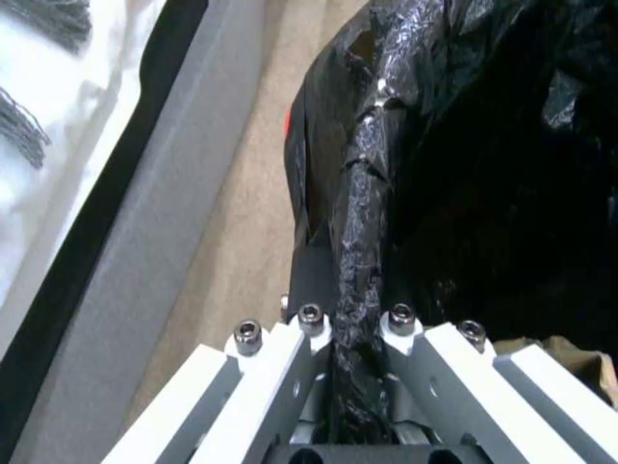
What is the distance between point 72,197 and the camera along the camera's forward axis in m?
0.293

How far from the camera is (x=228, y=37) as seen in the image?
0.590 m

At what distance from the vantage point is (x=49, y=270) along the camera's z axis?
31.0 cm

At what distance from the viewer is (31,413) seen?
0.325 meters

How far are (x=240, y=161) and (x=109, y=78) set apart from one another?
0.359 m

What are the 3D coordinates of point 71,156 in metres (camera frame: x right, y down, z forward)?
(-0.213, -0.051, 0.277)

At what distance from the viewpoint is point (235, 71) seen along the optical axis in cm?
63.0

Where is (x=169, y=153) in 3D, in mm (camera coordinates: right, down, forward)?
(-209, -89, 465)

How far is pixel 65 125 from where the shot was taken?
0.864ft

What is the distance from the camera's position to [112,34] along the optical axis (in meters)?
0.306

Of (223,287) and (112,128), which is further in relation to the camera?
(223,287)

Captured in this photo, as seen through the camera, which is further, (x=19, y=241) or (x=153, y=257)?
(x=153, y=257)

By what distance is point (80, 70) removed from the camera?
273mm

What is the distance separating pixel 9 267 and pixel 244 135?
501mm

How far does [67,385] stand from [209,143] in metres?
0.342

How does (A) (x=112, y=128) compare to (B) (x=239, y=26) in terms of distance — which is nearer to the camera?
(A) (x=112, y=128)

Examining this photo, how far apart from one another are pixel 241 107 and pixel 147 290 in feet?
1.142
